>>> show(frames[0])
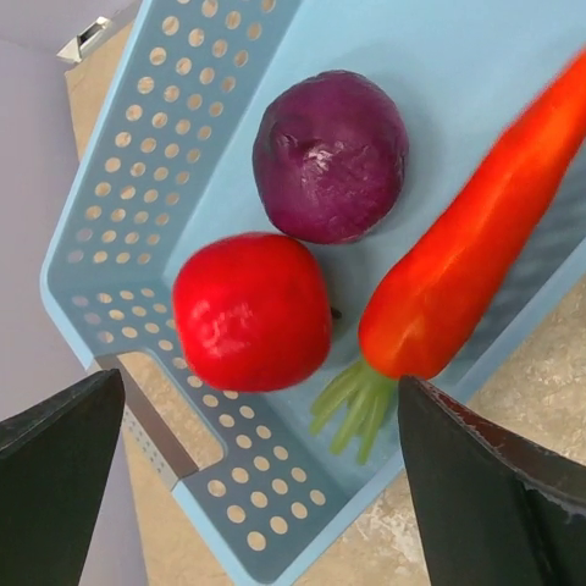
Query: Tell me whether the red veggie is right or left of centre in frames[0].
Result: right
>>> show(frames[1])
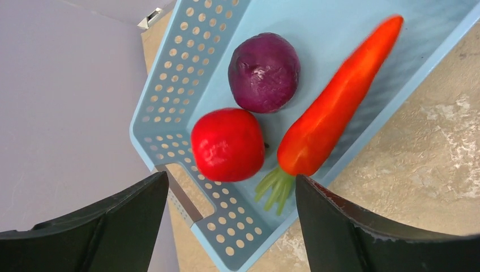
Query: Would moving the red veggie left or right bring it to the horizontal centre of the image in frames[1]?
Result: left
